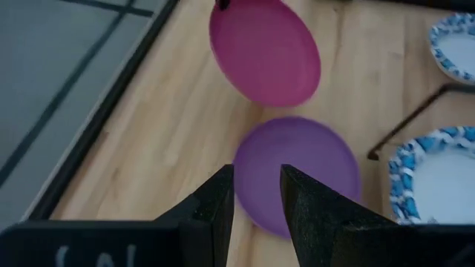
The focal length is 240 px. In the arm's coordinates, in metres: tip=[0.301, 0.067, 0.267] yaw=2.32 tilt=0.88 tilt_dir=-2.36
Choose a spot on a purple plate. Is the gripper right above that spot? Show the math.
Purple plate: pixel (291, 140)
Going straight down, the gripper lands at: (254, 245)
Offset right in the image ≈ 0.068 m
Offset up in the image ≈ 0.163 m
Image right, in the arm's axes = (cos(yaw), sin(yaw)) = (cos(2.32), sin(2.32)) = (-0.681, 0.732)
Image up, in the arm's axes = (-sin(yaw), cos(yaw)) = (-0.732, -0.681)
Move = offset right × image right + offset up × image up = 0.068 × (-0.681, 0.732) + 0.163 × (-0.732, -0.681) = (-0.166, -0.061) m
Goal = tip + move = (0.301, 0.067) + (-0.166, -0.061) = (0.135, 0.006) m
Length of the move = √((-0.166)² + (-0.061)²) = 0.177 m
Lined up (within 0.02 m)? 0.177 ≥ 0.02, so no
